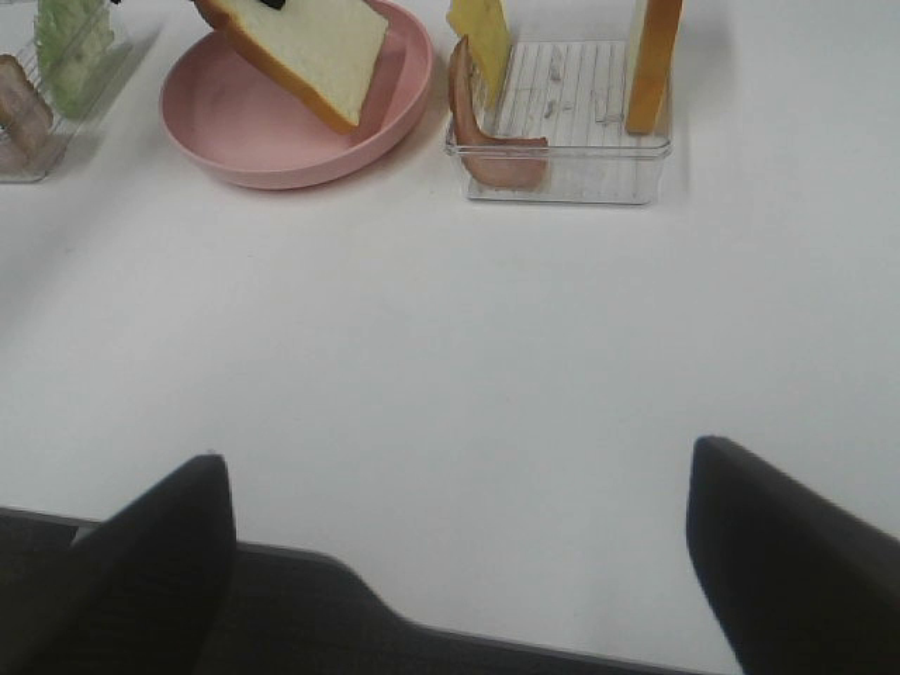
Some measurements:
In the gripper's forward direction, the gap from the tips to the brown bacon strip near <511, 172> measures 13.1 in.
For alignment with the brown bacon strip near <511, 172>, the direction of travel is right.
